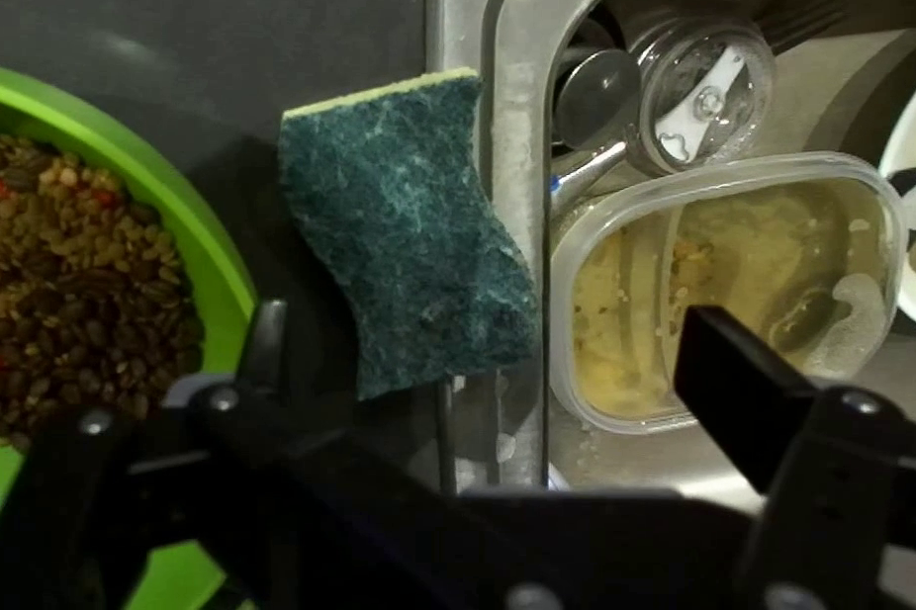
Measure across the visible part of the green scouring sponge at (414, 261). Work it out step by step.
Physical span ≈ 10.7 cm
Endpoints: (369, 91), (445, 377)
Apparent span = √((445 - 369)² + (377 - 91)²) = 296 px
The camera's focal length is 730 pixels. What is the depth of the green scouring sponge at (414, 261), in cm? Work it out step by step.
Distance from the camera = focal length · physical span / apparent span = 730 · 10.7 / 296 = 26.4 cm
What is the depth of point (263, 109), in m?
0.245
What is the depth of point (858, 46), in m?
0.418
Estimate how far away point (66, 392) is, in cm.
24.4
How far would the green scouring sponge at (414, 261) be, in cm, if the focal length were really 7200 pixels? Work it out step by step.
Distance from the camera = focal length · physical span / apparent span = 7200 · 10.7 / 296 = 260.3 cm
